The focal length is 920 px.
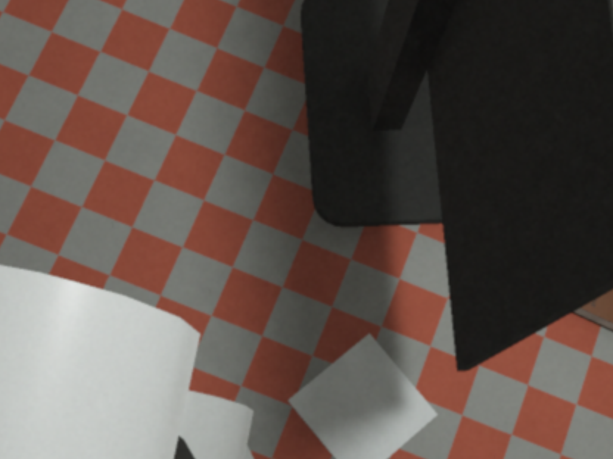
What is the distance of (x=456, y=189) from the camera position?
1.999ft

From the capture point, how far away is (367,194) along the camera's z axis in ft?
2.530

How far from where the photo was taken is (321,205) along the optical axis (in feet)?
2.512

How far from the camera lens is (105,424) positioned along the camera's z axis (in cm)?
26.0

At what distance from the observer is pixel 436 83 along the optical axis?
2.151 feet

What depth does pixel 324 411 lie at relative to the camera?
2.378ft

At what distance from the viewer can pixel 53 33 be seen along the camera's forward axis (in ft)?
2.636

